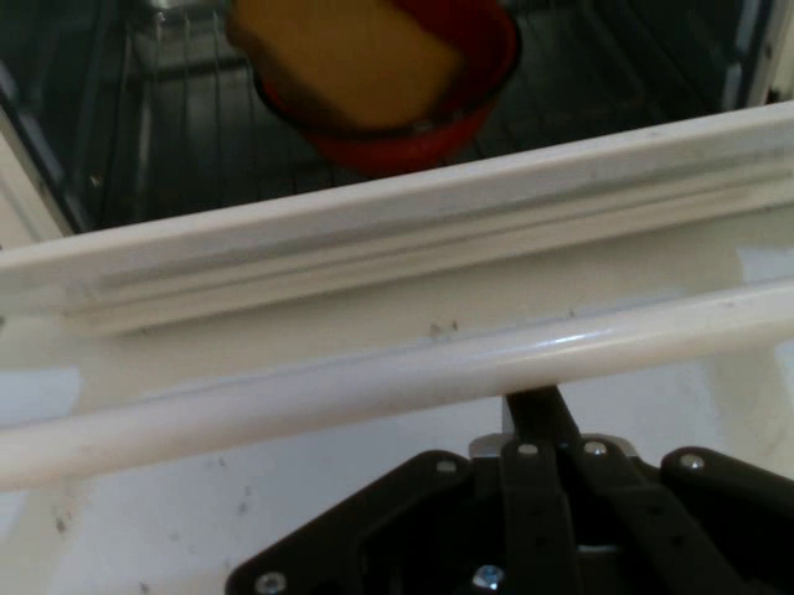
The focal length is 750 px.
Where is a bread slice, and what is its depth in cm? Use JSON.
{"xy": [356, 65], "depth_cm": 44.1}
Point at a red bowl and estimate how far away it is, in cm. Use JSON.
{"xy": [475, 25], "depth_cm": 46.2}
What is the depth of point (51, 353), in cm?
47.0
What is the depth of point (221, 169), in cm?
51.1
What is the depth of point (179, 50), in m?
0.614
